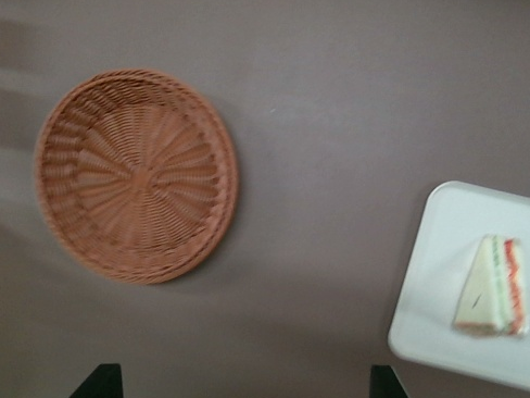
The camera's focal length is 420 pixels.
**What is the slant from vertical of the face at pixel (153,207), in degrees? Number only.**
88

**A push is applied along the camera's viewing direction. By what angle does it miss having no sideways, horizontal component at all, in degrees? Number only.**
8

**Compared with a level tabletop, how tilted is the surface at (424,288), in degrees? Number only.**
1

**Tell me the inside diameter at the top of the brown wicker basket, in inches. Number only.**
11

